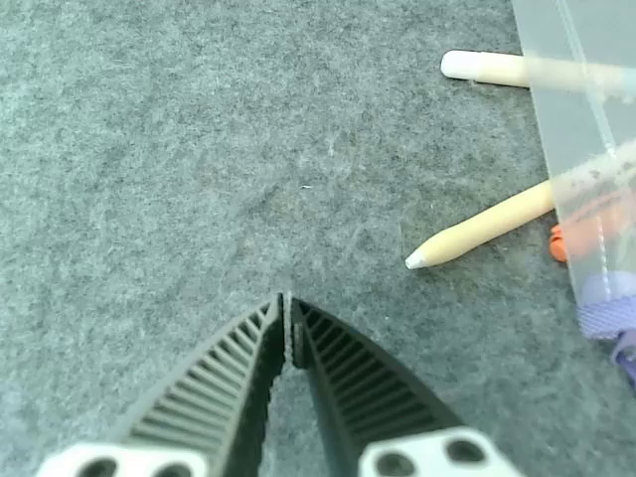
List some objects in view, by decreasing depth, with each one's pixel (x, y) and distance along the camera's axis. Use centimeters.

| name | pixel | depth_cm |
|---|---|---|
| translucent plastic pouch | [579, 56] | 20.0 |
| cream colored pencil | [479, 67] | 19.1 |
| orange plastic object | [607, 217] | 16.2 |
| cream colored pencil | [452, 242] | 16.2 |

